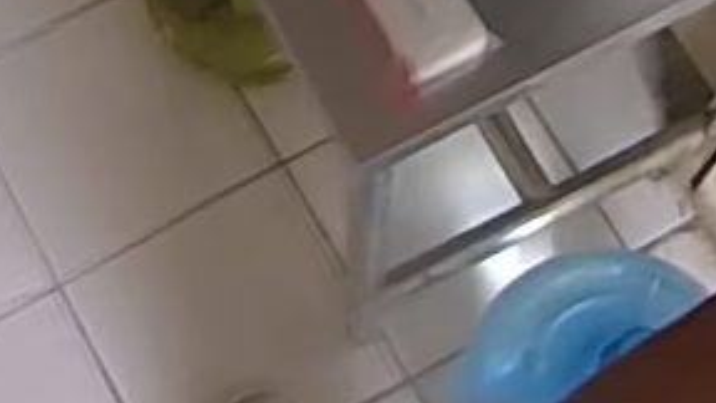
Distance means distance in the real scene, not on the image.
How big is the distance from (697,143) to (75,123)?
837 mm

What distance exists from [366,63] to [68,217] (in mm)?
1110

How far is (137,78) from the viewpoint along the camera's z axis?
1.938 metres

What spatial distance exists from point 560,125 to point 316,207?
315 mm

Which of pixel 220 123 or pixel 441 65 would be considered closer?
pixel 441 65

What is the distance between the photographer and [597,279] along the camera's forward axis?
4.329 feet

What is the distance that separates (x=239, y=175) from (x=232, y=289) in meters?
0.142

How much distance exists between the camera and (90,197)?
1929mm

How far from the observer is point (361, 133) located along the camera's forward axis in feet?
2.957

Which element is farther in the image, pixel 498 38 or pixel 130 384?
pixel 130 384

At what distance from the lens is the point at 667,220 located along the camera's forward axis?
1722mm

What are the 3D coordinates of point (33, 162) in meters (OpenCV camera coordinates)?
(-0.437, -0.052, 1.900)

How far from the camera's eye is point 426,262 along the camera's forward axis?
1492mm

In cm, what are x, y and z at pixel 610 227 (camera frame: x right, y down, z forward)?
(29.8, 3.1, 167.1)

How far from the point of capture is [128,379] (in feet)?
5.697

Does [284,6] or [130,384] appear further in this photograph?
[130,384]

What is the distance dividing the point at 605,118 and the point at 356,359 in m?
0.425

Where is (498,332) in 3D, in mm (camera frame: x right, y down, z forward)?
(132, 122, 1330)

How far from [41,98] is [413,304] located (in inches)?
23.83

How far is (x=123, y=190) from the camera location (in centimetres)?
194.4

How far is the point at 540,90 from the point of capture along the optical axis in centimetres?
170.1
